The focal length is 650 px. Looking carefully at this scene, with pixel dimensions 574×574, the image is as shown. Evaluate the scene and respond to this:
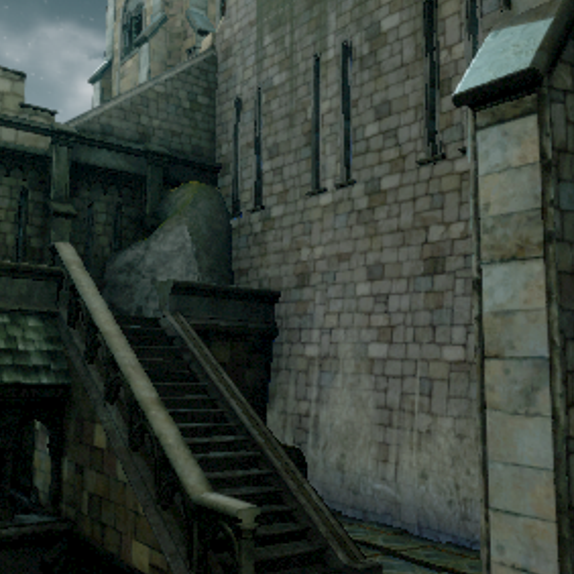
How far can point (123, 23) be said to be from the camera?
26710mm

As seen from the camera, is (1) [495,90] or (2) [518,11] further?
(2) [518,11]

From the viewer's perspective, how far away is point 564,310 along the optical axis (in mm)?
7305

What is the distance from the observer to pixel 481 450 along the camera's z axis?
24.6 feet

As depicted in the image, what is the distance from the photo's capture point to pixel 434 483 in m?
12.4

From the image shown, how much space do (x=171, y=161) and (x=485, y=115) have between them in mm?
11802

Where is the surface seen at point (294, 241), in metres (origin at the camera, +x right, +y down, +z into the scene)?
(0.07, -1.15, 16.50)

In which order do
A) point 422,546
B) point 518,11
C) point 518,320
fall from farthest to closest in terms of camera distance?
point 422,546
point 518,11
point 518,320

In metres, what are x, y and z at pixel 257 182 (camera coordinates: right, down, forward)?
(-0.91, -2.90, 18.06)

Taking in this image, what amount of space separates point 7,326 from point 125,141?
24.4ft

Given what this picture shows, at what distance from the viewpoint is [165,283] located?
1455 cm

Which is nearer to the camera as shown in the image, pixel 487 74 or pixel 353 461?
pixel 487 74

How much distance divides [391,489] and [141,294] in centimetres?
769

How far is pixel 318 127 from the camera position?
1658 centimetres

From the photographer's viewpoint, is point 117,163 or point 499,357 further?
point 117,163

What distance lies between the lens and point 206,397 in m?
12.3

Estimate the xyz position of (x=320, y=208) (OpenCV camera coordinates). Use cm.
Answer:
(69, -189, 1602)

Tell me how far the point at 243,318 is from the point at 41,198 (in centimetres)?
597

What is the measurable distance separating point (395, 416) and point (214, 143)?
33.7 ft

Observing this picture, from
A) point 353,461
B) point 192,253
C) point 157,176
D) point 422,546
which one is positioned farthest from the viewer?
point 157,176

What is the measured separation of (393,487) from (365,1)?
422 inches

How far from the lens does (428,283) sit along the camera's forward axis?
13333 mm

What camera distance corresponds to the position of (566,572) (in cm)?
681
